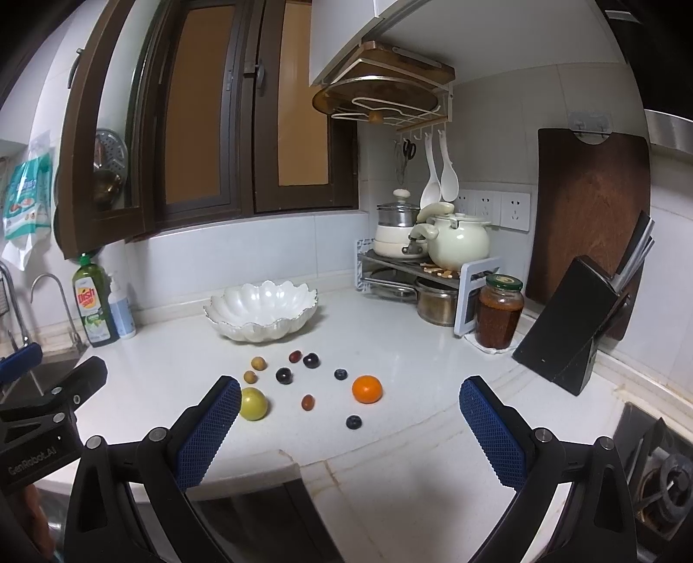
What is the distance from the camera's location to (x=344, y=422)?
0.350 m

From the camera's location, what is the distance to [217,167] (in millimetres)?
725

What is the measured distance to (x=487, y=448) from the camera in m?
0.079

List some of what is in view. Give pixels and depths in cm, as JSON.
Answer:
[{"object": "single white scalloped bowl", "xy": [262, 313], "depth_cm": 69.0}, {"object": "white counter", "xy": [433, 381], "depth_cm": 42.8}]

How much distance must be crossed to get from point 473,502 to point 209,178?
3.300ft

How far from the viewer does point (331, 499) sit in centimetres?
23.0

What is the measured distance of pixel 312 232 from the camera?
2.594ft

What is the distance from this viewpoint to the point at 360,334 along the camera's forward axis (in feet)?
1.966

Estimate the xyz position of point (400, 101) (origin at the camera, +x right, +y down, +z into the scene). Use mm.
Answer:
(120, -468, 500)

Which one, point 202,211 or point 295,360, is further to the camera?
point 202,211

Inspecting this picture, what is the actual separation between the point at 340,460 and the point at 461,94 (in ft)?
2.856

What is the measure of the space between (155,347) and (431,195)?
79.5 cm

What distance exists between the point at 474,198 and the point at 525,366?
444 millimetres

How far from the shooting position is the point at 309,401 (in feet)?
1.232

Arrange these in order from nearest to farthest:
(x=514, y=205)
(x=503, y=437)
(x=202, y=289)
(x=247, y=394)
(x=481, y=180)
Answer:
(x=503, y=437), (x=247, y=394), (x=514, y=205), (x=481, y=180), (x=202, y=289)

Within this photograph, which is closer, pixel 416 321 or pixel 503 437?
pixel 503 437

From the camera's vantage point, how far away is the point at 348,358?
503mm

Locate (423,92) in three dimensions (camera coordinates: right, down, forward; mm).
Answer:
(168, -470, 459)
